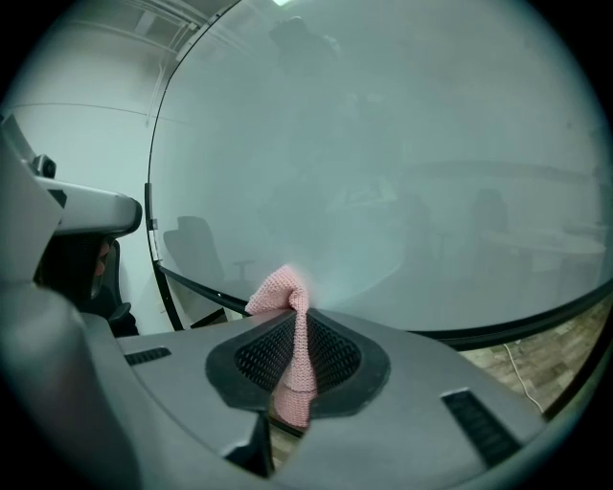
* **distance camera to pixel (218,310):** 54.0 in
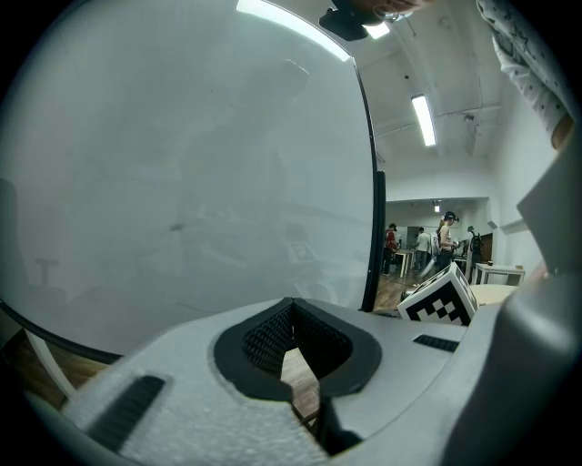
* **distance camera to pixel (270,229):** 6.1 in
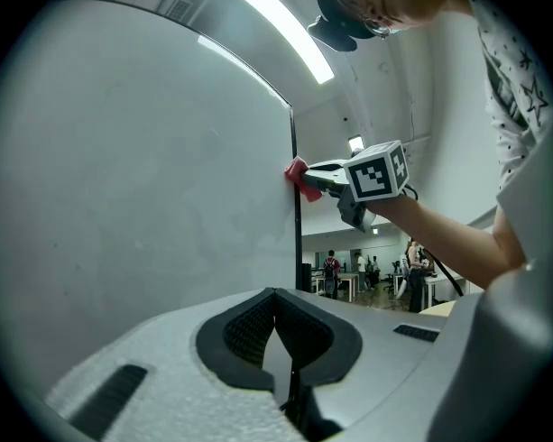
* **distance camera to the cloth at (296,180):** 11.9 in
